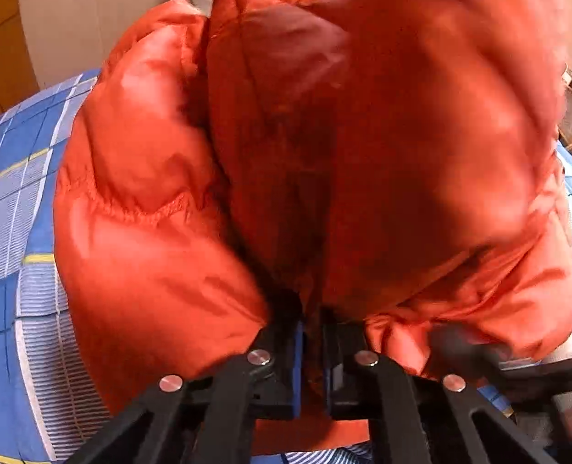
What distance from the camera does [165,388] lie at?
6.6 centimetres

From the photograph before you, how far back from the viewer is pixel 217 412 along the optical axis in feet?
0.186

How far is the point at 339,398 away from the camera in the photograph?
0.068 meters

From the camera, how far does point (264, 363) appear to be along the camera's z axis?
0.077 m

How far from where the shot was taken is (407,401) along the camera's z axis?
5.6 centimetres

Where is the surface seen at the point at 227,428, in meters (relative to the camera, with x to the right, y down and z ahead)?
(-0.014, 0.044, 0.052)

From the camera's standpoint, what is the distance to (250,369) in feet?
0.243

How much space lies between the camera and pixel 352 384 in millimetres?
73

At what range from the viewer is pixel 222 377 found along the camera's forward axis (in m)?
0.070

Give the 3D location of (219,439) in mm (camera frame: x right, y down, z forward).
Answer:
(-15, 45, 48)

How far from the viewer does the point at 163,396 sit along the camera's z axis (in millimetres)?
63
